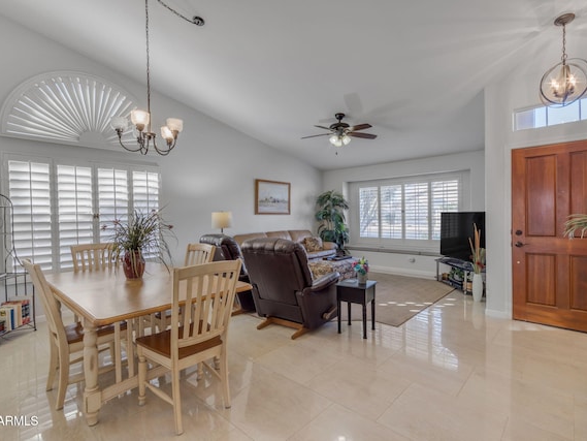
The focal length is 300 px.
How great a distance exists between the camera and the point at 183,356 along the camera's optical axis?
6.27ft

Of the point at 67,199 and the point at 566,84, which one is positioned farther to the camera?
the point at 67,199

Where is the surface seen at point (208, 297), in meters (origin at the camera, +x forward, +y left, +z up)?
(1.91, 0.54, -0.49)

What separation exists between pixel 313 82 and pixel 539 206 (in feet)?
10.4

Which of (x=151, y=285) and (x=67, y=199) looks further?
(x=67, y=199)

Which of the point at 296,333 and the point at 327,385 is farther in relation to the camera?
the point at 296,333

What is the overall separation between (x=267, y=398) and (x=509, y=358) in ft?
7.35

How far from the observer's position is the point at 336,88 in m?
4.11

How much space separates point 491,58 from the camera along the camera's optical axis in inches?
132

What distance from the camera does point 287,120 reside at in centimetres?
532

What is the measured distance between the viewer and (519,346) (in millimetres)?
3014

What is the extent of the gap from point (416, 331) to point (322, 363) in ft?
4.42

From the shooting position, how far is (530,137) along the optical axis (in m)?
3.56

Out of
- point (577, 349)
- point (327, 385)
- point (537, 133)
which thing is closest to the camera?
point (327, 385)

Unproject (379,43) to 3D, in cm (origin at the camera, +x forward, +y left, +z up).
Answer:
(321, -91, 188)

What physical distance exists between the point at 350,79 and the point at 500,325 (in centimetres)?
354

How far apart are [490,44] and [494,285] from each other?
9.24 ft

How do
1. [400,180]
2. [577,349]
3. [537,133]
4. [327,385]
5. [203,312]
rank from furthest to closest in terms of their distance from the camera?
[400,180], [537,133], [577,349], [327,385], [203,312]

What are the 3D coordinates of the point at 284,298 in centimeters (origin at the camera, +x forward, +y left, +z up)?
(338, 10, -88)

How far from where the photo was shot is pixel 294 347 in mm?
3063

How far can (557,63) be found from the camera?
333cm

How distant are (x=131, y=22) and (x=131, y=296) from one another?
331 cm

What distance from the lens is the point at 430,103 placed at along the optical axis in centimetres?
427
